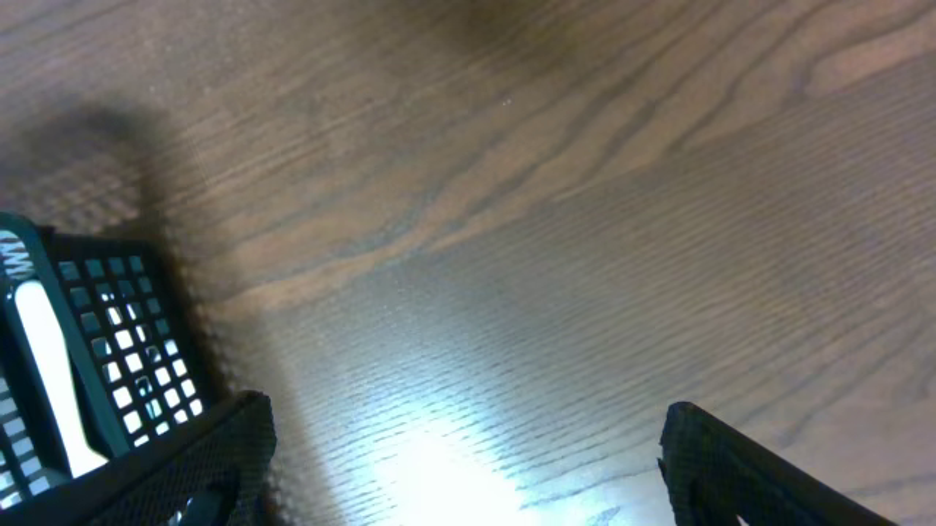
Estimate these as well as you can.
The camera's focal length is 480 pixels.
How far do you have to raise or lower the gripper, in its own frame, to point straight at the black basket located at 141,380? Down 3.0 inches.
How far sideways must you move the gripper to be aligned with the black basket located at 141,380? Left 6.2 inches.
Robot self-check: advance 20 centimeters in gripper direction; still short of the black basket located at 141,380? Nope.
